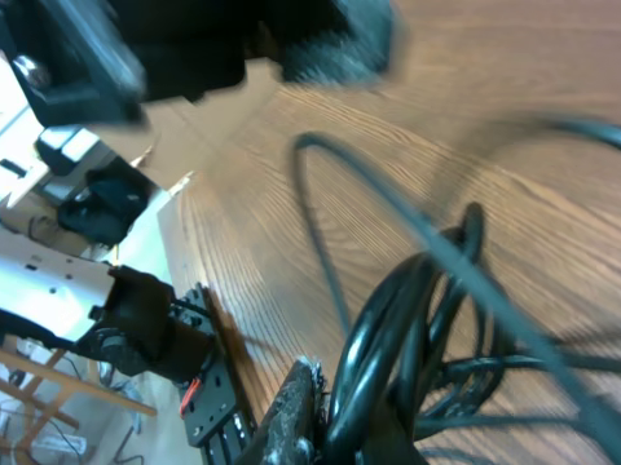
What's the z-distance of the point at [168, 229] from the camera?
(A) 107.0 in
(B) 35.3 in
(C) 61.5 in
(B)
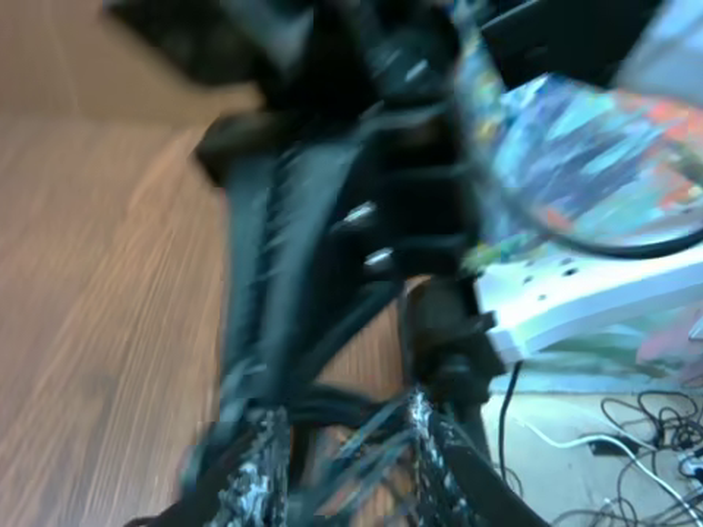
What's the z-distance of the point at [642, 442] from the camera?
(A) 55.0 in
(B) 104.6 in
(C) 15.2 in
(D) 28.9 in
(A)
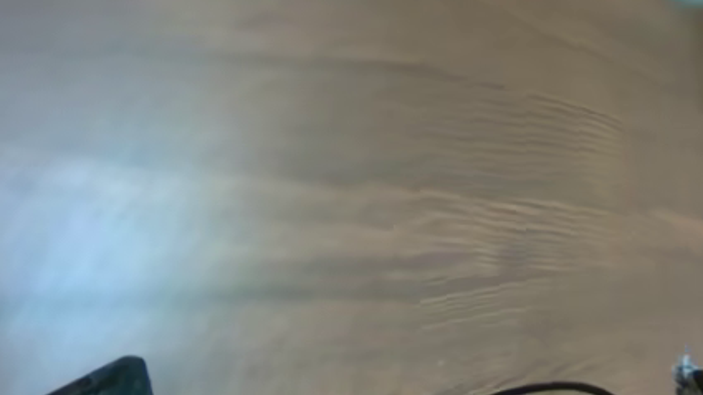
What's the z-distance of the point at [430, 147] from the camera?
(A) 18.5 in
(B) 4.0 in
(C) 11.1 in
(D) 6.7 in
(A)
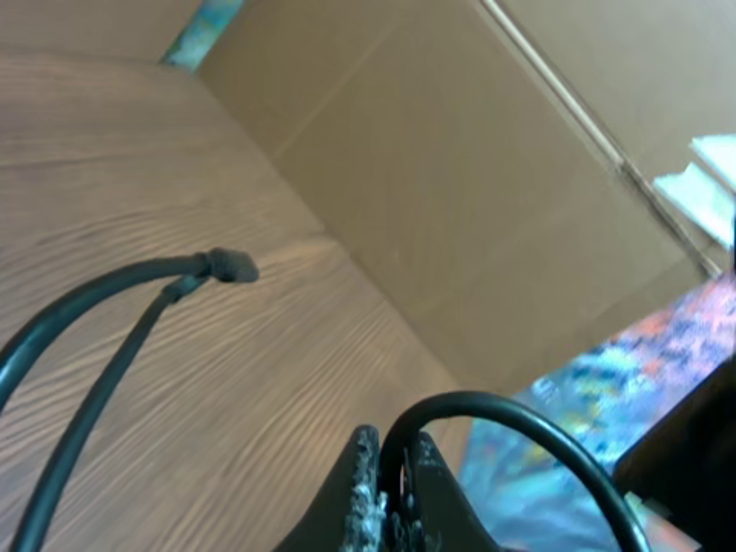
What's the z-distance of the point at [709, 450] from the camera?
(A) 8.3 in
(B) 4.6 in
(B)
